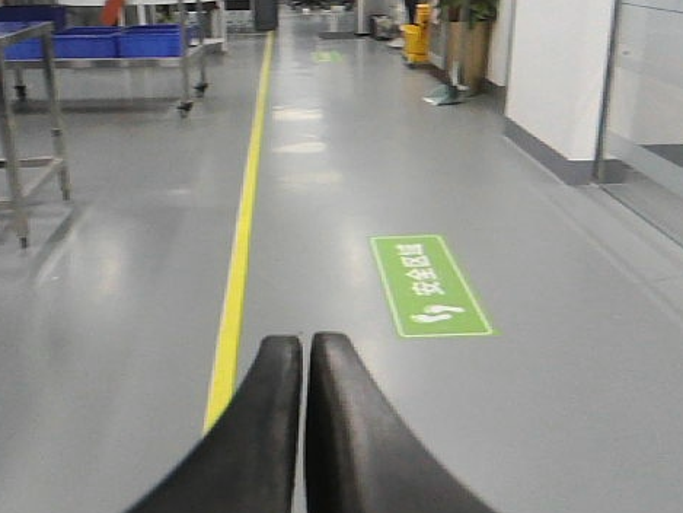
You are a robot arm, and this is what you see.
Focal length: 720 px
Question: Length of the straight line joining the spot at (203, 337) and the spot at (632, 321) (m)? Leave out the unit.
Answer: 1.21

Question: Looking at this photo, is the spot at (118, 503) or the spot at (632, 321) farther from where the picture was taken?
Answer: spot at (632, 321)

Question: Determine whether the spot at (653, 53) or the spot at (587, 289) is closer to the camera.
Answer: spot at (587, 289)

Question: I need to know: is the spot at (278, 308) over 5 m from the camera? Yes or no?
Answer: no

